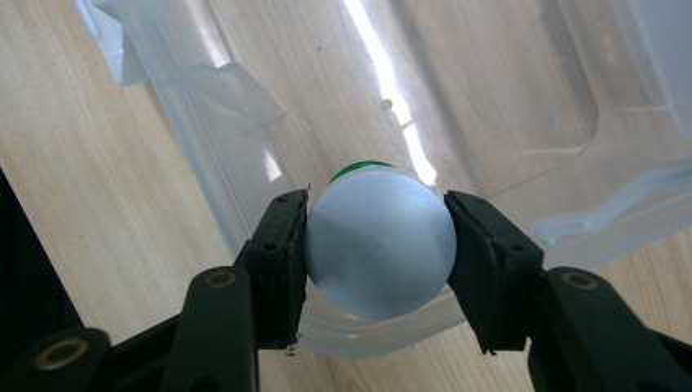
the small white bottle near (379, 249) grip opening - 0.037 m
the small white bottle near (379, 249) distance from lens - 0.085 m
